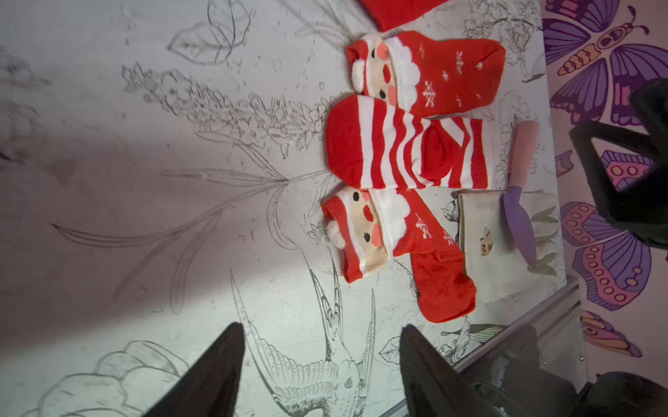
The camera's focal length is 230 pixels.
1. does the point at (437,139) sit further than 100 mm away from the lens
yes
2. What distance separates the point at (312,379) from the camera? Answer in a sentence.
The depth of the point at (312,379) is 189 mm.
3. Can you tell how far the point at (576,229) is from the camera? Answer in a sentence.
The point at (576,229) sits 446 mm from the camera.
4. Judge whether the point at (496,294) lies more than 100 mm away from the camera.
yes
